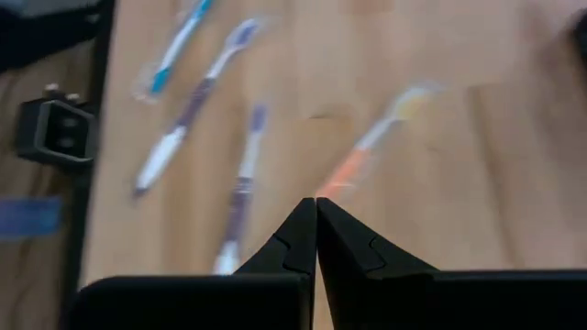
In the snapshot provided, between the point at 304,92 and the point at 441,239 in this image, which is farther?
the point at 304,92

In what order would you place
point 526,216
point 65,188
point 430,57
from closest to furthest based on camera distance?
point 526,216 < point 430,57 < point 65,188

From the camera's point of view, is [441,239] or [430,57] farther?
[430,57]

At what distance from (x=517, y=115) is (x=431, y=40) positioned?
8.6 centimetres

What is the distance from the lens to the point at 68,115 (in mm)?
248

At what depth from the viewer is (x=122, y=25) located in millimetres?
307

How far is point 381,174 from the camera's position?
0.730 ft

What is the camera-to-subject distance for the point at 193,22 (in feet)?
0.935

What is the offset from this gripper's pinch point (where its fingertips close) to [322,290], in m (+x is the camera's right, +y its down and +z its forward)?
(0.012, 0.075, 0.109)

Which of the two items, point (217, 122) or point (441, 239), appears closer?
point (441, 239)

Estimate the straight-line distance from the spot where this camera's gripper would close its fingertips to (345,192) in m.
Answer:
0.119

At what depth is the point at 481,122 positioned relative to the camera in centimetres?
21.8

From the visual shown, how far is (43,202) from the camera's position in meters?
0.266

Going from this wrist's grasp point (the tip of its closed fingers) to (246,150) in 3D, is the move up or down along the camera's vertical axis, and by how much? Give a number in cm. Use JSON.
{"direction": "up", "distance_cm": 2.8}

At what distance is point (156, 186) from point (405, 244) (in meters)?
0.202

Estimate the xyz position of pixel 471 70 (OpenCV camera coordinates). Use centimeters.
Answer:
(13.8, -7.1, 22.8)

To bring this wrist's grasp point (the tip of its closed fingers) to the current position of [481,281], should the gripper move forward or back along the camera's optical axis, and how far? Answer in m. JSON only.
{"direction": "back", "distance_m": 0.075}

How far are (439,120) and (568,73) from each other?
95mm

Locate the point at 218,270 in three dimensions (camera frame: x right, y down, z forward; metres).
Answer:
(-0.057, 0.084, 0.231)

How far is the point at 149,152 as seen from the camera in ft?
0.848

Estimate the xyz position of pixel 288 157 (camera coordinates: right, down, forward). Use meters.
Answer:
(-0.003, -0.004, 0.236)

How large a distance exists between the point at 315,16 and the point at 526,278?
273mm

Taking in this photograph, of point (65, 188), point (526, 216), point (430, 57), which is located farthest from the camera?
point (65, 188)

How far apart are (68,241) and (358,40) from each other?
0.303 metres

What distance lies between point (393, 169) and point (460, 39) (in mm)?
120

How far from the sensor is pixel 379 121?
0.753 ft

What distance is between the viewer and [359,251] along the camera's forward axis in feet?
0.221
